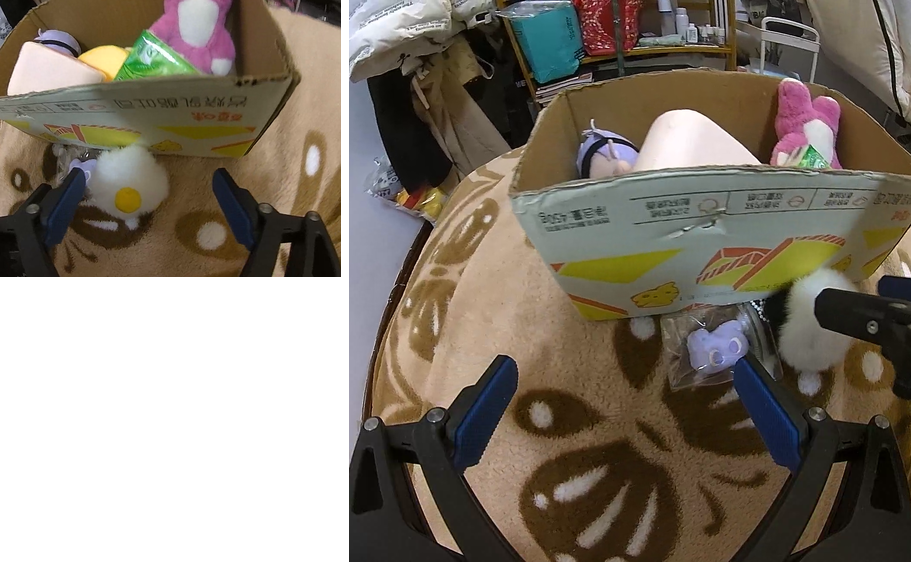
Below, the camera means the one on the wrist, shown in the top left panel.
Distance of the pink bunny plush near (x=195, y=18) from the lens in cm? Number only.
12.2

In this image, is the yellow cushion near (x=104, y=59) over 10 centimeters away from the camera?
yes

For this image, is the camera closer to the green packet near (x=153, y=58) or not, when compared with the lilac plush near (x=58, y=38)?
yes

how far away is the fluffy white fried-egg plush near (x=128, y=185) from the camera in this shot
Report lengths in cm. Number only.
11.5

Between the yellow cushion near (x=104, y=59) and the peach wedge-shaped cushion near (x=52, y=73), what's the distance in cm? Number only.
6.1

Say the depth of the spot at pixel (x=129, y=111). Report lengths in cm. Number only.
8.6

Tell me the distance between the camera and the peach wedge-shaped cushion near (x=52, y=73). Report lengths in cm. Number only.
11.1

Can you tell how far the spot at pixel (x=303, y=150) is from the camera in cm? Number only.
14.9

